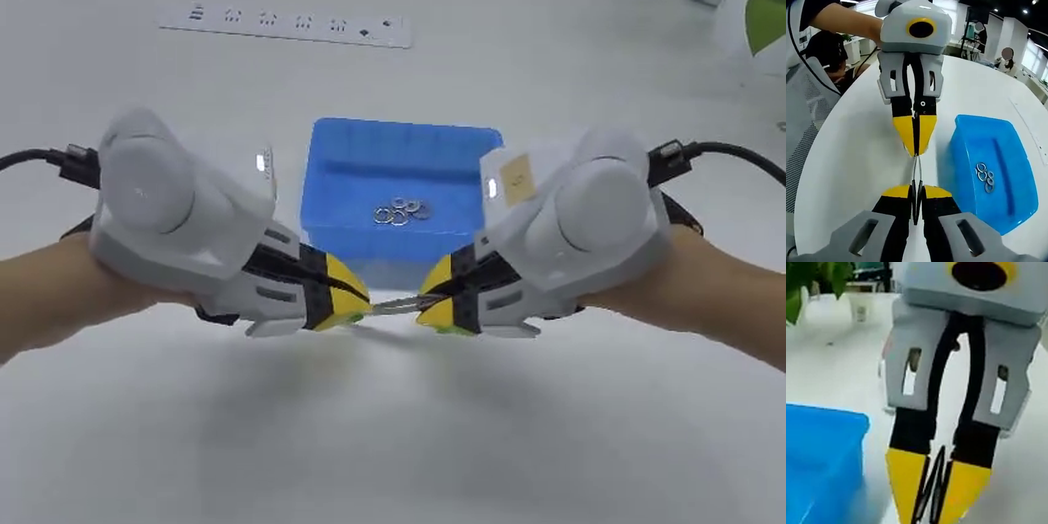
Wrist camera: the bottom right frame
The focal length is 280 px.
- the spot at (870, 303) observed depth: 71.7cm
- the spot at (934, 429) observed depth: 14.8cm
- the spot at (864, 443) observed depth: 25.8cm
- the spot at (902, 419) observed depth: 14.5cm
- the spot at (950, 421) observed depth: 30.3cm
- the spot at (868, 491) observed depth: 20.0cm
